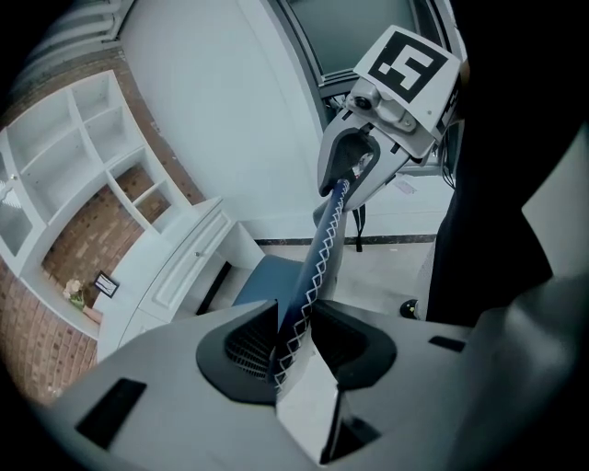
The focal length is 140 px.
(1) Depth to the white desk located at (176,266), please.
[1] 3.6 in [2] 1.6 in [3] 7.8 in [4] 17.1 in
Solution: [4] 17.1 in
(2) Give the depth of pixel (290,221) relative to the camera.
[1] 42.2 in [2] 81.4 in [3] 21.8 in [4] 11.3 in
Solution: [1] 42.2 in
(3) Depth of pixel (384,194) from the viewer?
[1] 186.0 in [2] 54.8 in [3] 100.9 in [4] 29.7 in
Solution: [4] 29.7 in
